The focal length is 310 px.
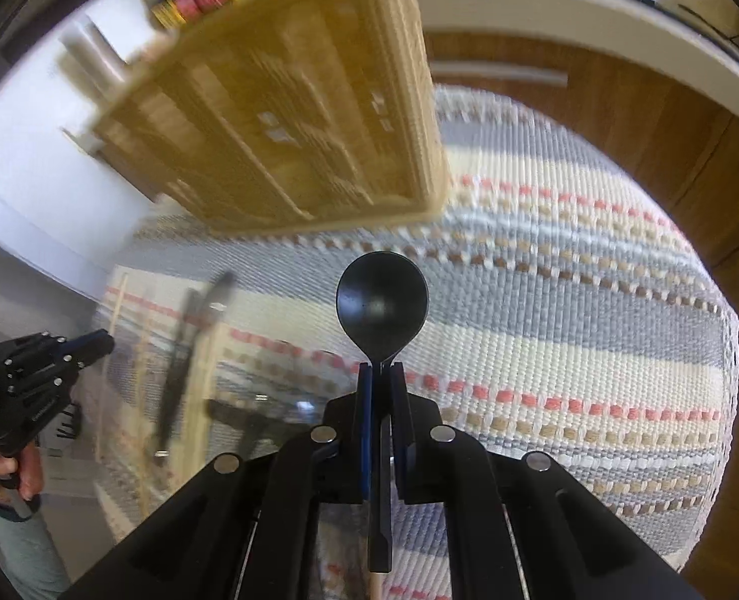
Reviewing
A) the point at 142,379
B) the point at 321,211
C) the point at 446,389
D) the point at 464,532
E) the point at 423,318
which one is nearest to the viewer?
the point at 464,532

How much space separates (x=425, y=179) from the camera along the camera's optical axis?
0.155m

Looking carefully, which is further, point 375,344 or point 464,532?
point 375,344

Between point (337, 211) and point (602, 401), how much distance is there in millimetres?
182

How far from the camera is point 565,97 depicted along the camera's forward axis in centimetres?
20.5

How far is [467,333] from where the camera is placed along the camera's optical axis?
151 mm

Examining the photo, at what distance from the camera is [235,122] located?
0.112 metres

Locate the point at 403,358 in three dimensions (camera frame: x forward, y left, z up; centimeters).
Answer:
(15.6, -1.7, -3.0)

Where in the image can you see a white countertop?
[608, 18]

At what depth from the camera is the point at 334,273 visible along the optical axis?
18.4 centimetres

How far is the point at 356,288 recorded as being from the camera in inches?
4.90

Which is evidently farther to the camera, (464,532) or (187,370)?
(187,370)

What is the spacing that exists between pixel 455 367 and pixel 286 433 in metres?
0.100

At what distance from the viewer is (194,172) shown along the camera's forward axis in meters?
0.148

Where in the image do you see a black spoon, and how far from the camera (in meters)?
(382, 297), 0.124 meters

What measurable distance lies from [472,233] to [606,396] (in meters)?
0.118

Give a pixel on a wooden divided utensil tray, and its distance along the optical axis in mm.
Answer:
(292, 108), 106 mm

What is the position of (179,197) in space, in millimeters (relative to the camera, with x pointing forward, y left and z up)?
(181, 135, 72)

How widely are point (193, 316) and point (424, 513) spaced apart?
0.204 metres

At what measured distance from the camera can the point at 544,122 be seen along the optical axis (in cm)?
17.8
